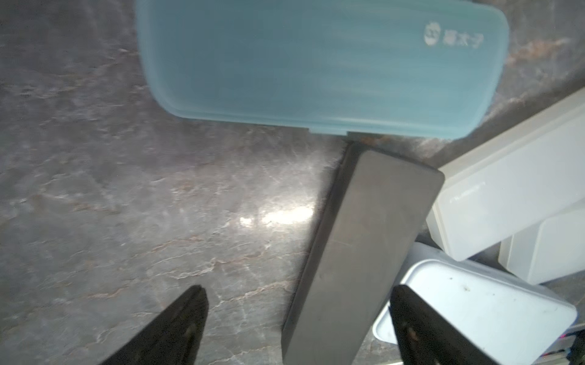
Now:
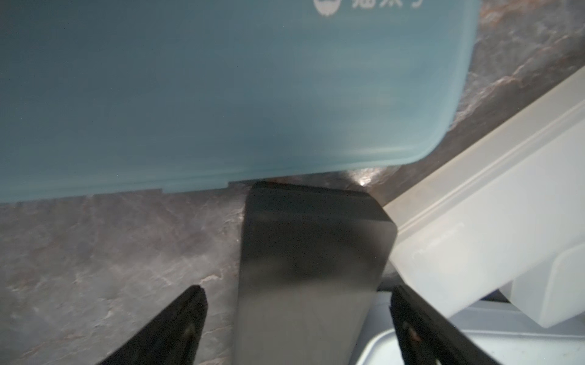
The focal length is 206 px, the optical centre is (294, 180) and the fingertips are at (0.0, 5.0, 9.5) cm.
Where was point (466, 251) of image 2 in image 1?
[484, 205]
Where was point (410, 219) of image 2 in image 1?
[453, 174]
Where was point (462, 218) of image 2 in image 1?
[486, 178]
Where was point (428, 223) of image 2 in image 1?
[464, 178]
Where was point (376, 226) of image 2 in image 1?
[433, 173]
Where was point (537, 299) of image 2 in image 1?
[526, 258]
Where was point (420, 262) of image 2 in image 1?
[454, 206]
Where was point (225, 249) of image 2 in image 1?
[319, 187]
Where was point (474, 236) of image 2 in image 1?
[491, 194]
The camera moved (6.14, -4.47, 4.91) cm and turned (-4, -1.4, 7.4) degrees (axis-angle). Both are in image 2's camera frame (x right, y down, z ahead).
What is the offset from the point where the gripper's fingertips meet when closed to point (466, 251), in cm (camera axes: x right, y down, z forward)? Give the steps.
Same point in image 1: (484, 205)
Lens distortion: small
Without the rotation = (484, 205) rotated by (4, 1.4, -7.4) degrees = (494, 165)
Parallax in y = 165 - 251 = -86 px
Pixels from centre = 165 - 180 = -15 px
Depth = (focal length × move down - pixels from centre × move ahead) / parallax = (206 × (-4.47) - (-15) × 4.91) / (-86) = (-920.82 - (-73.65)) / (-86) = -847.17 / (-86) = 9.9 cm
Right of the camera ≈ 8.3 cm
Down from the camera ≈ 3.2 cm
Offset = (right, down, depth) - fingertips = (8.3, 3.2, 9.9) - (0.0, 5.0, 9.5) = (8.3, -1.8, 0.4) cm
Would the fingertips close on that exact spot? no
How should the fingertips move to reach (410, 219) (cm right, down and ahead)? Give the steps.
Same point in image 1: (453, 174)
Lens distortion: small
Without the rotation = (453, 174) rotated by (4, 1.4, -7.4) degrees = (459, 138)
Parallax in y = 138 - 219 = -81 px
Pixels from centre = 138 - 180 = -42 px
Depth = (focal length × move down - pixels from centre × move ahead) / parallax = (206 × (-4.47) - (-42) × 4.91) / (-81) = (-920.82 - (-206.22)) / (-81) = -714.6 / (-81) = 8.8 cm
Right of the camera = (x - centre x) × depth / focal length = (410 - 294) × 8.8 / 206 = 5.0 cm
Down from the camera = (y - centre y) × depth / focal length = (219 - 180) × 8.8 / 206 = 1.7 cm
Offset = (right, down, depth) - fingertips = (5.0, 1.7, 8.8) - (0.0, 5.0, 9.5) = (5.0, -3.3, -0.7) cm
Would the fingertips close on that exact spot? no
